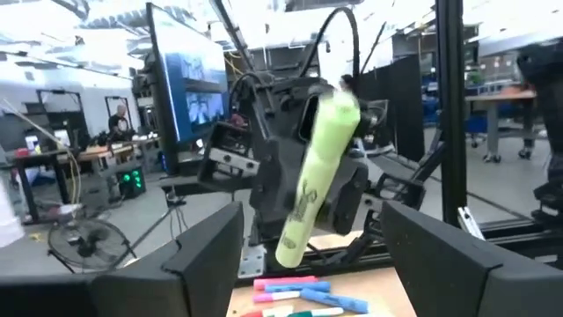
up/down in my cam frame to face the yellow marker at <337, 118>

For the jaws to point directly at the yellow marker at <337, 118>, the camera frame direction is up.

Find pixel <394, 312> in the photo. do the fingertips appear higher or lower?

In the photo, the fingertips appear higher than pixel <394, 312>.

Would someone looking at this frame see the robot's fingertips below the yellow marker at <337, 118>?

Yes.

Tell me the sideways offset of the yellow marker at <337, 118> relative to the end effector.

Measured sideways from the fingers, the position of the yellow marker at <337, 118> is 0.6 inches right.

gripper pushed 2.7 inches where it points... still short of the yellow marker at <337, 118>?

no

